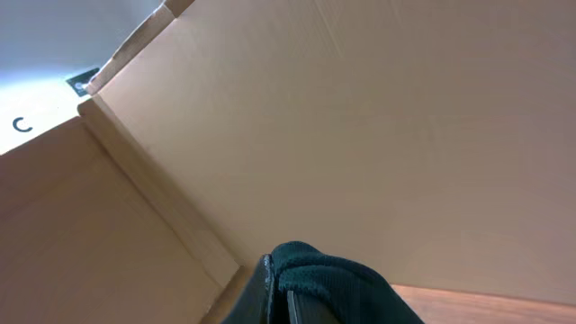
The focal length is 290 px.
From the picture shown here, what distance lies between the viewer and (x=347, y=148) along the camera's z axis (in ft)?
1.786

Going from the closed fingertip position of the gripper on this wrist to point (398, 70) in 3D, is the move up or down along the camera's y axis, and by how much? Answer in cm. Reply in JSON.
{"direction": "up", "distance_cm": 16.5}

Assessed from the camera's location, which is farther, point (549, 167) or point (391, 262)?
point (391, 262)

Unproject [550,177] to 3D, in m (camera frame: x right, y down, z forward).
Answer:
(0.370, 0.023, 0.403)

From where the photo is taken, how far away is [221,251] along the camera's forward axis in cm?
108.4

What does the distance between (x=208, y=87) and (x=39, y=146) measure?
0.531 meters

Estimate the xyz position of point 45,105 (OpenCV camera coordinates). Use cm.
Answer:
(-147.6, -34.3, 177.8)

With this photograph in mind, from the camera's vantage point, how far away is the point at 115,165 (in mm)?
899

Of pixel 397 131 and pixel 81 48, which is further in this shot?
pixel 81 48

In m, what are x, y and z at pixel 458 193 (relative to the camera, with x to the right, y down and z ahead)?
(0.293, 0.055, 0.489)

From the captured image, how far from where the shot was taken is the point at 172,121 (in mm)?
770

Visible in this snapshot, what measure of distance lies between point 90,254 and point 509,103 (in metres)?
1.019

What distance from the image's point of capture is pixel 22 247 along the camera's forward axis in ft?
2.407

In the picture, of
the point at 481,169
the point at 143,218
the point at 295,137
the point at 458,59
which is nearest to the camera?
the point at 458,59

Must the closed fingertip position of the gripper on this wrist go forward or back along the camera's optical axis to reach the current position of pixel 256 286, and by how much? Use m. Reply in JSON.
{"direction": "back", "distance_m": 0.025}

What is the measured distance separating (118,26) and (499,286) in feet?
8.115

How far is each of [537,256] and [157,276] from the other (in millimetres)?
967

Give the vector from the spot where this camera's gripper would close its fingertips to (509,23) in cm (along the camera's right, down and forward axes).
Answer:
(25.5, -19.1, 23.2)

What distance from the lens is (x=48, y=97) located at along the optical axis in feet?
5.879

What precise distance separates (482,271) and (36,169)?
1087 millimetres

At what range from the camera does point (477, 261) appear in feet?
1.824

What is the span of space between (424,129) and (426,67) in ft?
0.317

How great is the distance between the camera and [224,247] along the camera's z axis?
1098 millimetres

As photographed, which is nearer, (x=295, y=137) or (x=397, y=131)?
(x=397, y=131)

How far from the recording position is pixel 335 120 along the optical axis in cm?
52.0

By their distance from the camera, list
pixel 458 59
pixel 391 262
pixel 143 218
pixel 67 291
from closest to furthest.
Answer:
pixel 458 59 → pixel 391 262 → pixel 67 291 → pixel 143 218

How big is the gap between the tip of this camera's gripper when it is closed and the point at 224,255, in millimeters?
1067
